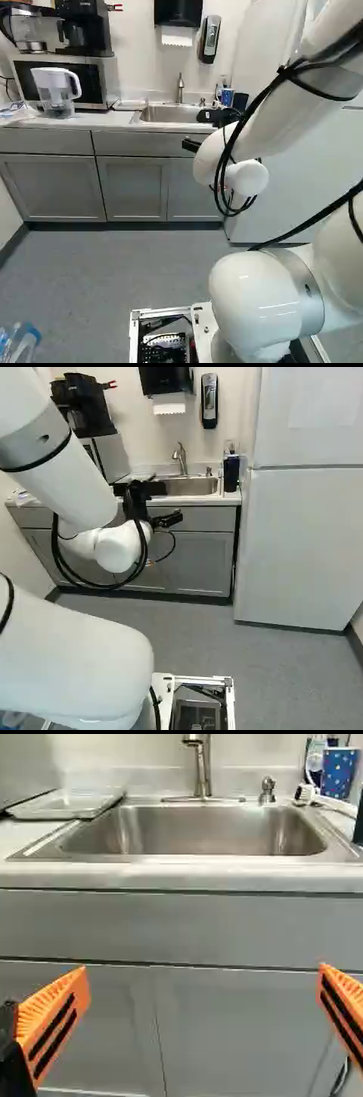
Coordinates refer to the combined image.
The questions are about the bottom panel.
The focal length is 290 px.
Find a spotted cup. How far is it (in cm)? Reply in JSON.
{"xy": [338, 771], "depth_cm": 76.2}
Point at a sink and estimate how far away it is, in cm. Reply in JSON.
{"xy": [200, 830], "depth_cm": 88.5}
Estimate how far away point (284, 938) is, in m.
0.514
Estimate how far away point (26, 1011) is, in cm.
13.5
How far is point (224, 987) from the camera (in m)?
0.592
